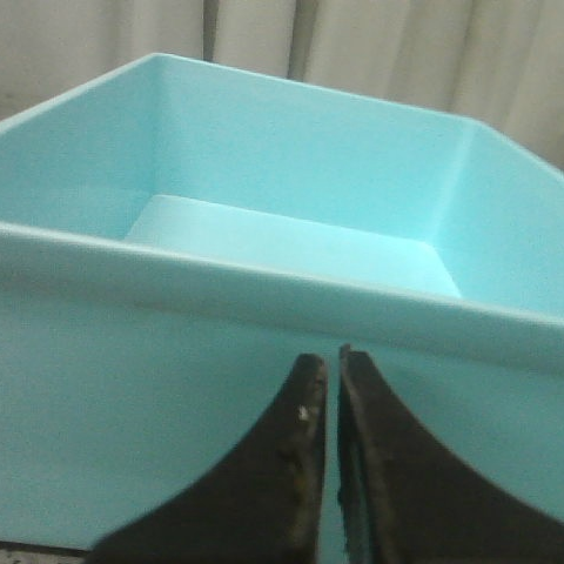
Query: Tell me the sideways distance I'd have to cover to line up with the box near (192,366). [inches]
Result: left 1.3
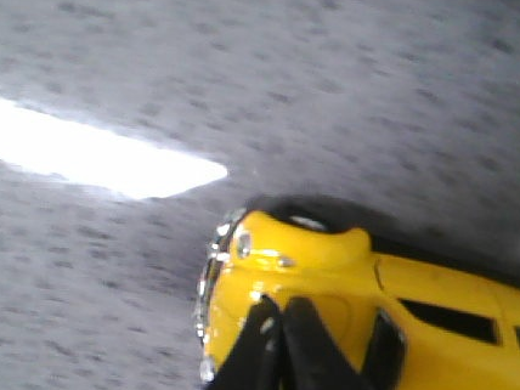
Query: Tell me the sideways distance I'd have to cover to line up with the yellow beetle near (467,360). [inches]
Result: right 1.4
